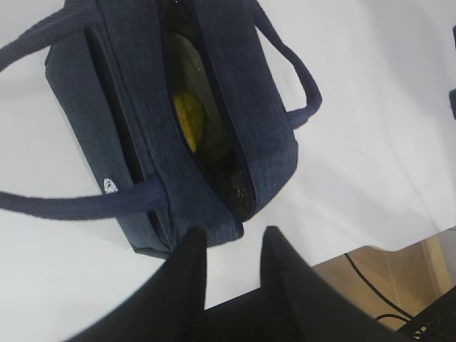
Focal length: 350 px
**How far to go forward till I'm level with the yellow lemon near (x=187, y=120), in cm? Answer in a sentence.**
The along-axis distance from the fingertips to the yellow lemon near (x=187, y=120) works out to 19.5 centimetres.

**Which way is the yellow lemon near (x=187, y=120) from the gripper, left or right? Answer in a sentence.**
To center on the yellow lemon near (x=187, y=120), the arm must translate left.

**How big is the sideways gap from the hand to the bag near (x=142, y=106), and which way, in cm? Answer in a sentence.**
In the left-right direction, the bag near (x=142, y=106) is displaced from the claw by 5.5 centimetres left.

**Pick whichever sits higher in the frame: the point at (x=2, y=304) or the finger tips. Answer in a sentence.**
In the frame, the finger tips appear higher than the point at (x=2, y=304).

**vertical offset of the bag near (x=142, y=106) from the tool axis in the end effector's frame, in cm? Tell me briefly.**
It's 3.0 centimetres up in the gripper's frame.

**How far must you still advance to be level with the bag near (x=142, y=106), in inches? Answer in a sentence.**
The forward offset of the bag near (x=142, y=106) from the gripper's fingertips along the tool axis is 4.3 inches.

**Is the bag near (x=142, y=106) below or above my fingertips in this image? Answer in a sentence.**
The bag near (x=142, y=106) appears above the fingertips in the image.

